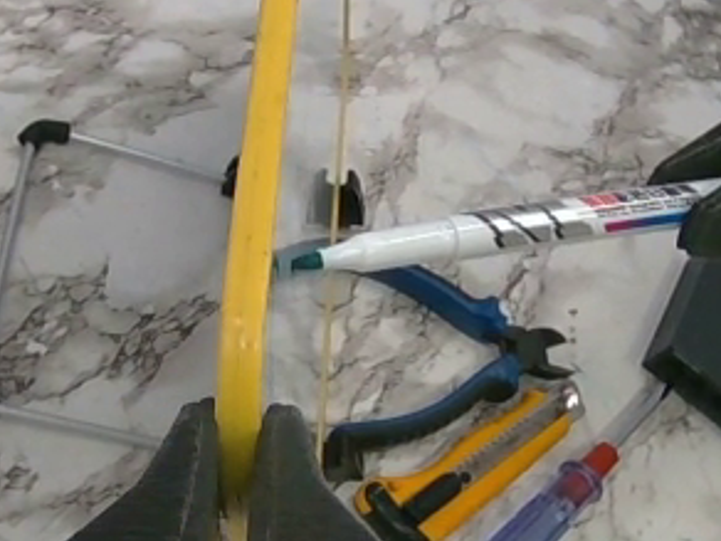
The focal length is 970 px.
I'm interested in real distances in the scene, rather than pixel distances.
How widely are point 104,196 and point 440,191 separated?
19.5 centimetres

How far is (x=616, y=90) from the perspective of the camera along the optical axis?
67.9 cm

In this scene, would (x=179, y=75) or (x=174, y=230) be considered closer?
(x=174, y=230)

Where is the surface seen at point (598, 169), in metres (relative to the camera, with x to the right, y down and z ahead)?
(0.150, -0.064, 0.627)

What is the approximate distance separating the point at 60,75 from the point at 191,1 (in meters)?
0.10

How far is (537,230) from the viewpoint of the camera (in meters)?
0.21

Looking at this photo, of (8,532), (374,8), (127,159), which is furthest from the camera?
(374,8)

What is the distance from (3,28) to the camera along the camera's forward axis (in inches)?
18.93

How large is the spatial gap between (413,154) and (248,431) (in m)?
0.44

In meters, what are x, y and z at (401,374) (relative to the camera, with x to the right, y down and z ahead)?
(0.019, 0.051, 0.478)

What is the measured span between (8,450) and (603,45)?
0.51 meters

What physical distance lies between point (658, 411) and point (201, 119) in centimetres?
29.4

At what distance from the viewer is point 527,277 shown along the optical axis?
0.55 metres

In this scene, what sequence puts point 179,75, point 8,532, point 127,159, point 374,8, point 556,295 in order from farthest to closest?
point 374,8, point 556,295, point 179,75, point 127,159, point 8,532

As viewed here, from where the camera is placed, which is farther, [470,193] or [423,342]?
[470,193]

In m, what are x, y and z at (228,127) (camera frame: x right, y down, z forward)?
(-0.070, -0.075, 0.510)

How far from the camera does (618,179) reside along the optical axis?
63.1cm

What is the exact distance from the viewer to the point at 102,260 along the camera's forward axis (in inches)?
17.14

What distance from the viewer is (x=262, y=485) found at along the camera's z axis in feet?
0.36

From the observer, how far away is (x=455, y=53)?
62.5 cm

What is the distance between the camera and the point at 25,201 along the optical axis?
43.4 centimetres
